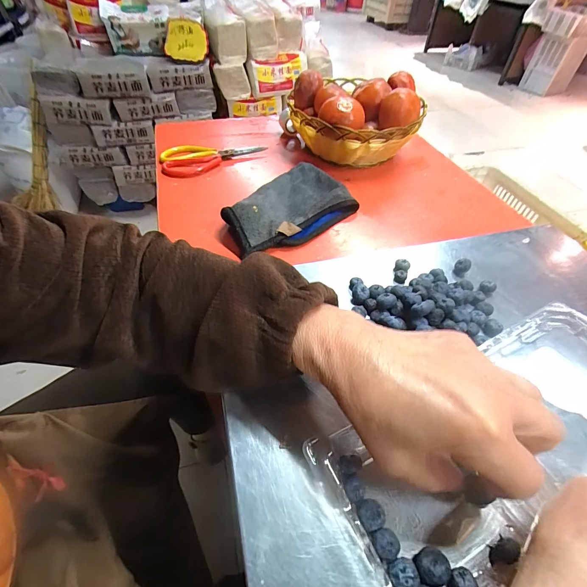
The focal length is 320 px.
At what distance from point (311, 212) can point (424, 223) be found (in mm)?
185

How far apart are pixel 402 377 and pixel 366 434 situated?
0.040 m

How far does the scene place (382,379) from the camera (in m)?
0.183

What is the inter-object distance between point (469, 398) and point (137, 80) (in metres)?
1.708

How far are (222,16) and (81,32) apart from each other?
2.146 feet

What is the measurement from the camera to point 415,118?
1.861 feet

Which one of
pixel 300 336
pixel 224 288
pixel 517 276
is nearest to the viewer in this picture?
pixel 300 336

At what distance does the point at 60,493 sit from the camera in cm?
37.1

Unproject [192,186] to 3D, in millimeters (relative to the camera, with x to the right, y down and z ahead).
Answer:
(-184, -195, 587)

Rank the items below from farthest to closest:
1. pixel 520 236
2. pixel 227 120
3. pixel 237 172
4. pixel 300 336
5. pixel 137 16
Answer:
pixel 137 16 → pixel 227 120 → pixel 237 172 → pixel 520 236 → pixel 300 336

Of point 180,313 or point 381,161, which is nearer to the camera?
point 180,313

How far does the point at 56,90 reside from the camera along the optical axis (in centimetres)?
137.3

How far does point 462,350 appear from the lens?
19.6 centimetres

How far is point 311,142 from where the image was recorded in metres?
0.628

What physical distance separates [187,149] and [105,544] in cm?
65.6

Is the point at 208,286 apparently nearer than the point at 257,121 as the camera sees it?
Yes

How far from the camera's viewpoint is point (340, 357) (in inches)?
7.77

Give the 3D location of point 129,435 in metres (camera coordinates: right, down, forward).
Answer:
(-0.251, 0.216, 0.492)

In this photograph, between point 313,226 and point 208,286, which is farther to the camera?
point 313,226

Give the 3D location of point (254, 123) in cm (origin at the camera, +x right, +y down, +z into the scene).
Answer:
(-9.7, -42.5, 80.7)

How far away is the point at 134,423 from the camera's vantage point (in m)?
0.496

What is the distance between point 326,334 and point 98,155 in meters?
1.811

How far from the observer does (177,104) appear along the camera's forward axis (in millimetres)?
1592
